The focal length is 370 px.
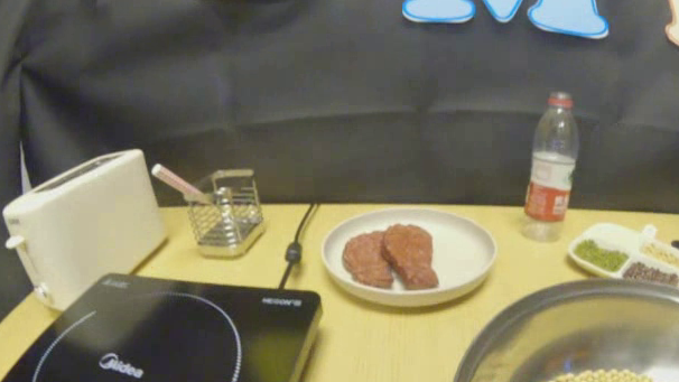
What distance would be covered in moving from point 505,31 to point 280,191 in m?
0.485

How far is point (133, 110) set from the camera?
0.611 m

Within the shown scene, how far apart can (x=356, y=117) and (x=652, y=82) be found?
52.9 cm

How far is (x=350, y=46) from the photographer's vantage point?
0.526m

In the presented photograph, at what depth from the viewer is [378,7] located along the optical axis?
497 millimetres

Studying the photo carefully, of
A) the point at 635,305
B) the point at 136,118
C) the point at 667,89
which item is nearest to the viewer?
the point at 635,305

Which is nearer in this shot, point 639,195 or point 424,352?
point 424,352

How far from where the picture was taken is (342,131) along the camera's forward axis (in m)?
0.575

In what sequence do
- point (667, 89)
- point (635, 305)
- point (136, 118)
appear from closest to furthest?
point (635, 305)
point (667, 89)
point (136, 118)

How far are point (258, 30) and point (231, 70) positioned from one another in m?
0.087

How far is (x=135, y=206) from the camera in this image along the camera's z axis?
1.525 feet

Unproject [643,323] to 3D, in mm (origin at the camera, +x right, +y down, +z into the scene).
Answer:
(250, 116, 196)

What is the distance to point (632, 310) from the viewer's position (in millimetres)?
204

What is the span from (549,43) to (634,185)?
326 millimetres

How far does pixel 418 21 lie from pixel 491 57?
0.129 m

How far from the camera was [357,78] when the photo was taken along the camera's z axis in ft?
1.779

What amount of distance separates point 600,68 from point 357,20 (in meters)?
0.403

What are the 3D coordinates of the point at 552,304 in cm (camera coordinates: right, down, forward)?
(15.4, 9.0, 21.3)

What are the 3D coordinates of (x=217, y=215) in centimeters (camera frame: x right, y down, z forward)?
(-17.0, 3.4, 47.8)

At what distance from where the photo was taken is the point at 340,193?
61.6cm

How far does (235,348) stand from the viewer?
0.771 ft

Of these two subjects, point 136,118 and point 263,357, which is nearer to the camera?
point 263,357
